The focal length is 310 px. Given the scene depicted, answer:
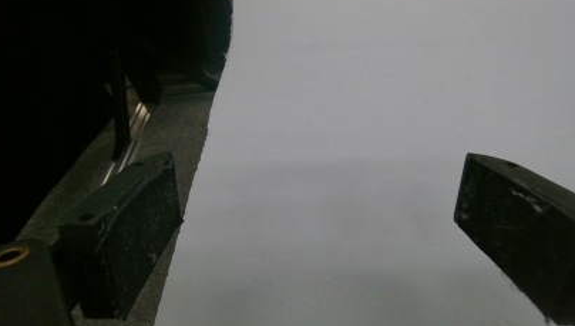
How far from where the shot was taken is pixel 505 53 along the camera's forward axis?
21.8cm

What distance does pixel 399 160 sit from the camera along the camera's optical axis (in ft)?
0.538

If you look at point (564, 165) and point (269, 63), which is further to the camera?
point (269, 63)

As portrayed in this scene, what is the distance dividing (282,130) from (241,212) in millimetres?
59

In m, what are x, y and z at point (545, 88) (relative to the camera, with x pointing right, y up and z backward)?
(0.159, 0.046, -0.189)

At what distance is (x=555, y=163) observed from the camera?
0.499 feet

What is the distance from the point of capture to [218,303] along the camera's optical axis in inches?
4.95

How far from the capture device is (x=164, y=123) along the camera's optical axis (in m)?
1.169

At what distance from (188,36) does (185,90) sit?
216mm

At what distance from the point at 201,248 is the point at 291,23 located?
21.4cm

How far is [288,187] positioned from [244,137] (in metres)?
0.044

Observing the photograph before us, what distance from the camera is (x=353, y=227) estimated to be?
0.142 m

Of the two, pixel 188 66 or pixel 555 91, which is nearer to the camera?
pixel 555 91

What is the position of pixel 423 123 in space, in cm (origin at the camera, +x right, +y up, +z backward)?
(7.9, 2.3, -18.0)

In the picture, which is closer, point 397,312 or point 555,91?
point 397,312

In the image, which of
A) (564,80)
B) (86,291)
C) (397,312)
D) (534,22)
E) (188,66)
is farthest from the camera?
(188,66)

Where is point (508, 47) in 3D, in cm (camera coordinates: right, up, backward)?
(16.0, 8.4, -22.2)

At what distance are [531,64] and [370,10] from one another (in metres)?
0.136

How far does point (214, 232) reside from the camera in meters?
0.147

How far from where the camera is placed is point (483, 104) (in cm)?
18.5

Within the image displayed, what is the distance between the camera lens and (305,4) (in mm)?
295

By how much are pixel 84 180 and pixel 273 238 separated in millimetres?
1153

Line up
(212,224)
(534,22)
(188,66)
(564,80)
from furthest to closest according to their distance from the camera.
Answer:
(188,66) > (534,22) > (564,80) > (212,224)
